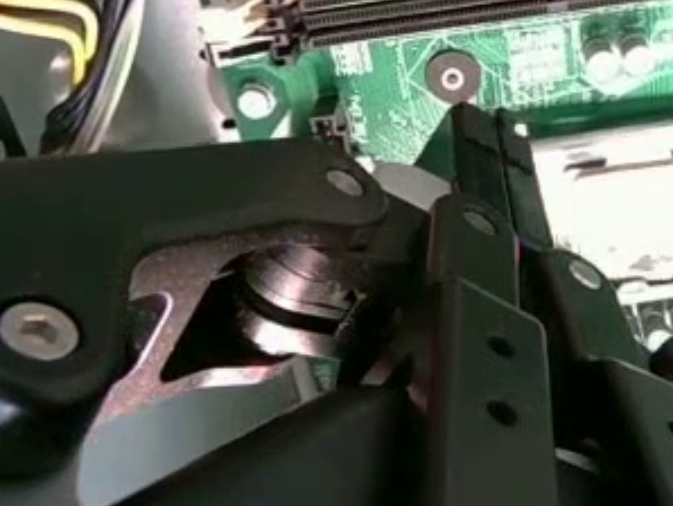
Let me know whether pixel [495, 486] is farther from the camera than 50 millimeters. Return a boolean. true
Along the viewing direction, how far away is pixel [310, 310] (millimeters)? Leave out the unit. 112
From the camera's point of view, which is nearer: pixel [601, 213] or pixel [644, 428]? pixel [644, 428]
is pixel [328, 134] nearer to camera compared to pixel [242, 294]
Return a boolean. false
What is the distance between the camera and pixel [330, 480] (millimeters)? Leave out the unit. 76
